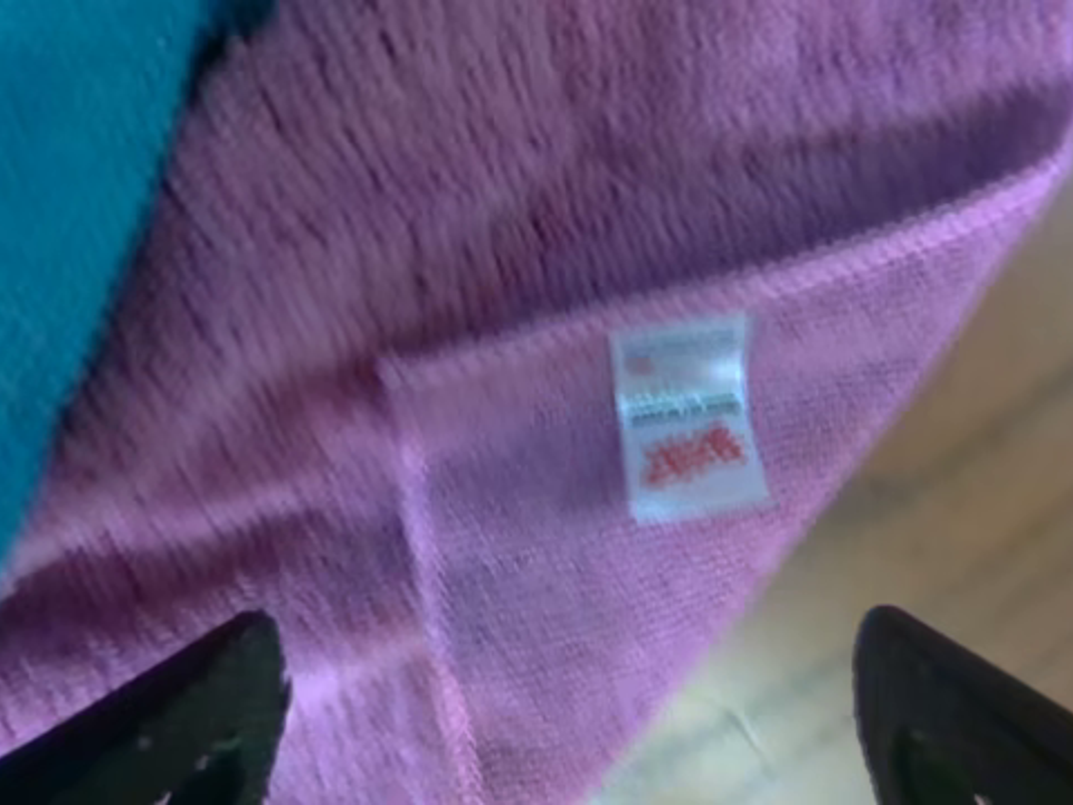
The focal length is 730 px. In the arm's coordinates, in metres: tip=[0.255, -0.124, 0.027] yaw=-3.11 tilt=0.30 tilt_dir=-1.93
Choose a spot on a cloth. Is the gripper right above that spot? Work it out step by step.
Cloth: at (488, 180)
Spot straight below the gripper: (540, 583)
Error right in the image ≈ -0.008 m
Error up in the image ≈ 0.064 m
Image right, in the arm's axes = (cos(yaw), sin(yaw)) = (cos(-3.11), sin(-3.11)) = (-1.000, -0.032)
Image up, in the arm's axes = (-sin(yaw), cos(yaw)) = (0.032, -1.000)
Move = error right × image right + error up × image up = -0.008 × (-1.000, -0.032) + 0.064 × (0.032, -1.000) = (0.010, -0.064) m
Target = tip + move = (0.255, -0.124) + (0.010, -0.064) = (0.265, -0.188) m
Length of the move = √(0.010² + (-0.064)²) = 0.065 m
Lined up (within 0.02 m)? 0.065 ≥ 0.02, so no
